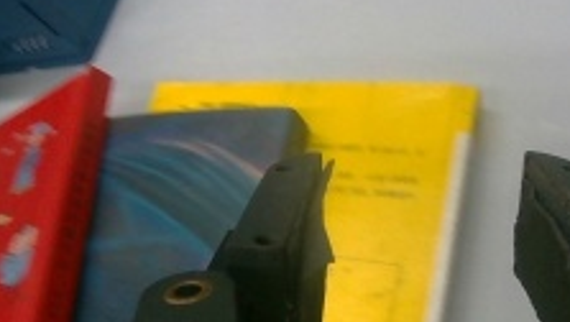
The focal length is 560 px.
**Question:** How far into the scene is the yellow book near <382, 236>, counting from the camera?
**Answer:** It's about 18.0 centimetres away.

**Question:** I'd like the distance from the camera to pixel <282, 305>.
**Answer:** Maybe 7.4 centimetres.

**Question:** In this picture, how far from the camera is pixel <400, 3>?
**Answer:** Roughly 24.7 centimetres.

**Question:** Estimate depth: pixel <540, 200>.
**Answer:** Depth: 8.4 centimetres.

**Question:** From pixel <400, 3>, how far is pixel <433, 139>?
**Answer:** That's roughly 8.6 centimetres.

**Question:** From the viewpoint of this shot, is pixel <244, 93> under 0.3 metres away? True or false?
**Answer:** True.

